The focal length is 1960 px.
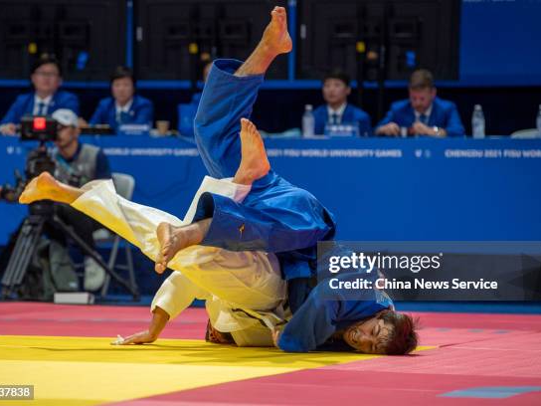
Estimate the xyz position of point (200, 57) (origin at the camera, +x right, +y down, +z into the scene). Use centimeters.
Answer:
(-63, -131, 1759)

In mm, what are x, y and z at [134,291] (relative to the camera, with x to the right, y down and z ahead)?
(-1038, 673, 14962)

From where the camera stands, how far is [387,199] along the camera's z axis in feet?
50.0

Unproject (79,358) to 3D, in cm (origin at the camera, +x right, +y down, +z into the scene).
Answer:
(-76, 62, 778)

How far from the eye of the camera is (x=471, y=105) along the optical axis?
2084 centimetres

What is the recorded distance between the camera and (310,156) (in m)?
15.4

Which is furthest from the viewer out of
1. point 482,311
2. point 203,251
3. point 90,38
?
point 90,38

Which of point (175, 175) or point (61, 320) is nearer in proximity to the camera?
point (61, 320)

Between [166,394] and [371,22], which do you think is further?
[371,22]

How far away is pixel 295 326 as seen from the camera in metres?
8.32

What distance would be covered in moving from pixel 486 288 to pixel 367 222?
9.94 ft

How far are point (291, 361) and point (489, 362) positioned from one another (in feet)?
2.76

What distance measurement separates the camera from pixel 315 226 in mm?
8480

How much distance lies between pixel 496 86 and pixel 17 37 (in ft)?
15.9

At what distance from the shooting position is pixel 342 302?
8.14 metres

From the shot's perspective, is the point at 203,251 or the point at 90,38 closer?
the point at 203,251

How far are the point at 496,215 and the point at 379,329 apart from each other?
6.80 m

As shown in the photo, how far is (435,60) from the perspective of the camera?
16807 millimetres

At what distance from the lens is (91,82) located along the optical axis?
59.5 feet

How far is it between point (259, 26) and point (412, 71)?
141 cm

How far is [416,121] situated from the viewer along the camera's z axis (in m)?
16.1

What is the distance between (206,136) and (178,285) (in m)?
0.71

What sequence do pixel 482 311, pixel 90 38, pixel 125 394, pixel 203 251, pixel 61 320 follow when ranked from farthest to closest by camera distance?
1. pixel 90 38
2. pixel 482 311
3. pixel 61 320
4. pixel 203 251
5. pixel 125 394
